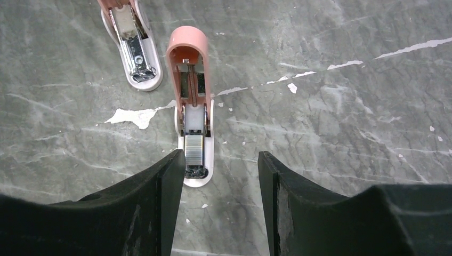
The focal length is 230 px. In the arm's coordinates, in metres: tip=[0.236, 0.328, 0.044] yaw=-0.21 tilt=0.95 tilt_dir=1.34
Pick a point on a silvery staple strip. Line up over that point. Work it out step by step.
Silvery staple strip: at (194, 149)
Spot straight below the gripper: (221, 153)
Error right in the image ≈ -0.019 m
Error up in the image ≈ 0.004 m
Image right, in the arm's axes = (cos(yaw), sin(yaw)) = (cos(-0.21), sin(-0.21)) = (0.978, -0.208)
Image up, in the arm's axes = (-sin(yaw), cos(yaw)) = (0.208, 0.978)
Move = error right × image right + error up × image up = -0.019 × (0.978, -0.208) + 0.004 × (0.208, 0.978) = (-0.018, 0.008) m
Target = tip + move = (0.236, 0.328) + (-0.018, 0.008) = (0.218, 0.336) m
Length of the move = √((-0.018)² + 0.008²) = 0.01970 m
Lined up already (within 0.02 m)? 0.01970 < 0.02, so yes
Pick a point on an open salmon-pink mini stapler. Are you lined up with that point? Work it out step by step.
Open salmon-pink mini stapler: at (187, 45)
Spot straight below the gripper: (221, 153)
Error right in the image ≈ -0.017 m
Error up in the image ≈ 0.058 m
Image right, in the arm's axes = (cos(yaw), sin(yaw)) = (cos(-0.21), sin(-0.21)) = (0.978, -0.208)
Image up, in the arm's axes = (-sin(yaw), cos(yaw)) = (0.208, 0.978)
Move = error right × image right + error up × image up = -0.017 × (0.978, -0.208) + 0.058 × (0.208, 0.978) = (-0.005, 0.060) m
Target = tip + move = (0.236, 0.328) + (-0.005, 0.060) = (0.231, 0.388) m
Length of the move = √((-0.005)² + 0.060²) = 0.060 m
Lined up (within 0.02 m)? 0.060 ≥ 0.02, so no
